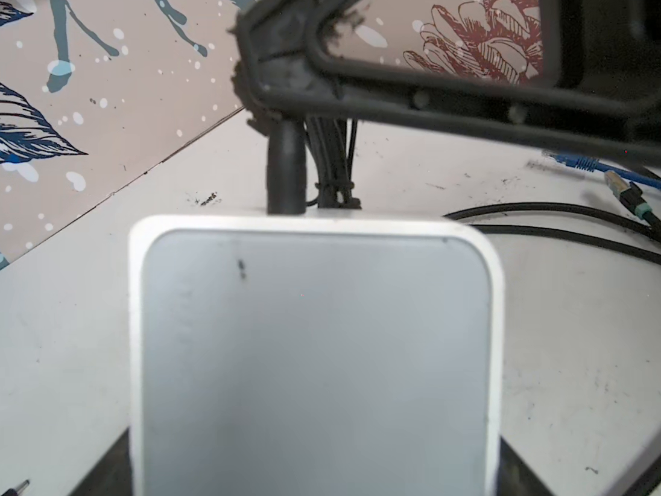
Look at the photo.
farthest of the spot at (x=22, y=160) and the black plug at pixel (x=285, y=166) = spot at (x=22, y=160)
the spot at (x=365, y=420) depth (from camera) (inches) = 3
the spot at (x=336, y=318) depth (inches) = 3
